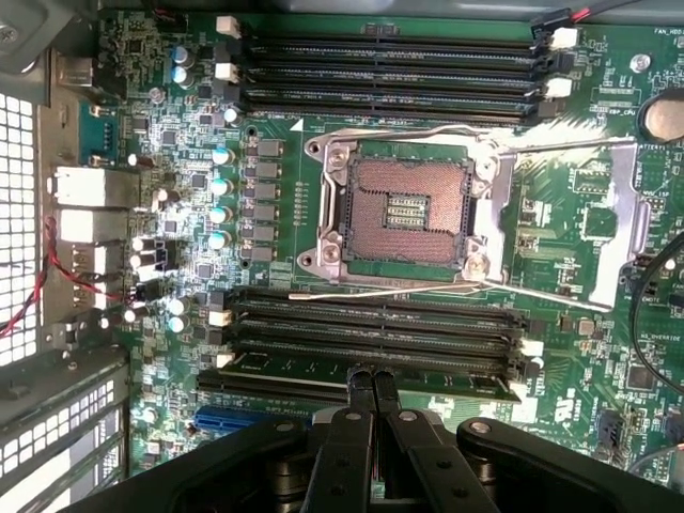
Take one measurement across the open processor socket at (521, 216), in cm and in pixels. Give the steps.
True size ≈ 13.3 cm
Edges: (321, 201), (647, 226)
Size in the image = √((647 − 321)² + (226 − 201)²) = 327 px
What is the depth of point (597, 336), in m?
0.203
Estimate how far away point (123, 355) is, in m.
0.227
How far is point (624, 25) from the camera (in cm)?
18.7
